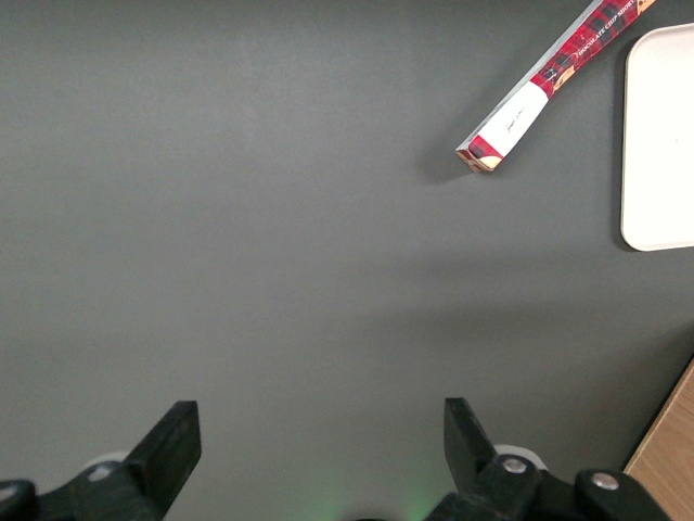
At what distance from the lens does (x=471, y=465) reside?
0.109 metres

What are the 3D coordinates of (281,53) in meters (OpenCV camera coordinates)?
(-0.083, -0.255, 0.503)

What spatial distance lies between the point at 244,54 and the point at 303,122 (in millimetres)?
103

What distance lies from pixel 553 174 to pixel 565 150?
0.105 feet

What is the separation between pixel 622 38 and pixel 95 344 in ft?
2.607

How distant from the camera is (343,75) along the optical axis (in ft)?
1.671

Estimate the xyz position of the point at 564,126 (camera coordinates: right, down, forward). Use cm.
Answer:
(26.8, -17.5, 52.3)

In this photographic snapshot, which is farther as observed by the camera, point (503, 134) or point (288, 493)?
point (288, 493)

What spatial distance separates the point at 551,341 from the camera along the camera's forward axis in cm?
59.6

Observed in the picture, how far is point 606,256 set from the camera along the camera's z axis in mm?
566

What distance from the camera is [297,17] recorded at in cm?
49.3

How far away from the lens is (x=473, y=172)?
53.5cm

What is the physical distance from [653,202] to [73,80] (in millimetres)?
750

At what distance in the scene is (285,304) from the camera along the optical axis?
0.585 meters

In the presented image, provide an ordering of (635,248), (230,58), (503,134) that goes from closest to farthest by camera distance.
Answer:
(503,134) < (230,58) < (635,248)

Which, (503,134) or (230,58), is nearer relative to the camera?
(503,134)

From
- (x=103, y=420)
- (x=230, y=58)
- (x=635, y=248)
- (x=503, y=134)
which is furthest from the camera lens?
(x=103, y=420)

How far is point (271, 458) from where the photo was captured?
65.5 centimetres

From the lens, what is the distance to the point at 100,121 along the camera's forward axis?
1.717 feet

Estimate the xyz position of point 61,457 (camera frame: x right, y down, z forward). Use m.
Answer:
(-0.449, 0.297, 0.651)

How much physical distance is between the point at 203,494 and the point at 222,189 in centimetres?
49.1

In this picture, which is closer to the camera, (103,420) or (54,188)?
(54,188)

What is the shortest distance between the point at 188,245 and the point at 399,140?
31.0 centimetres
